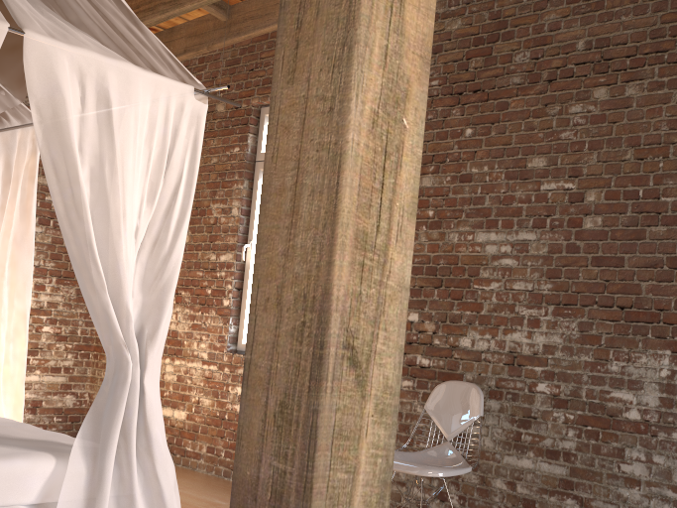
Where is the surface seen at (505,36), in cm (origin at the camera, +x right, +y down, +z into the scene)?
(93, -122, 497)

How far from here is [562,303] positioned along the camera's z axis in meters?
4.50

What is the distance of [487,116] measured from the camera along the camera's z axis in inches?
196

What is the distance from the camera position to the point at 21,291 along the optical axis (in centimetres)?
489

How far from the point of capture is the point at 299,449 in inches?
78.8

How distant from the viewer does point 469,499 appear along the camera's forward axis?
4.71m

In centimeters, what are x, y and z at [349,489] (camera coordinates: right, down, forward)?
(3, 56, 204)

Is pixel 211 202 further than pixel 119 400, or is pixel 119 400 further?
pixel 211 202

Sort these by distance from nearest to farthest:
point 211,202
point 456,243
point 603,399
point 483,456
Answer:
1. point 603,399
2. point 483,456
3. point 456,243
4. point 211,202

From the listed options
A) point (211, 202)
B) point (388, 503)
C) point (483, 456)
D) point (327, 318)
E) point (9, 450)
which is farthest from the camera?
point (211, 202)

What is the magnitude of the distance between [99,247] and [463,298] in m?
2.18

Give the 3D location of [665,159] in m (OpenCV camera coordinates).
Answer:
(1.57, -0.45, 4.24)

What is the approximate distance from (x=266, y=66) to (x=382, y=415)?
4596mm

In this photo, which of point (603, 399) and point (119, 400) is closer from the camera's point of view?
point (119, 400)

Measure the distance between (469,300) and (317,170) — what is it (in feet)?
9.71

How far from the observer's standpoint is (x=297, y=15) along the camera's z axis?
7.22 feet

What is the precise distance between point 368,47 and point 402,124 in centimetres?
21

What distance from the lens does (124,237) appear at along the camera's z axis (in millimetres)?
3543

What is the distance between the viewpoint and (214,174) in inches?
260

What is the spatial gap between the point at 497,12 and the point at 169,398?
12.0 feet

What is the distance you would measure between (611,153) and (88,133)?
8.35 ft

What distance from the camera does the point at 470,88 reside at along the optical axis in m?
5.08

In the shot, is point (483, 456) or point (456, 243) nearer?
point (483, 456)
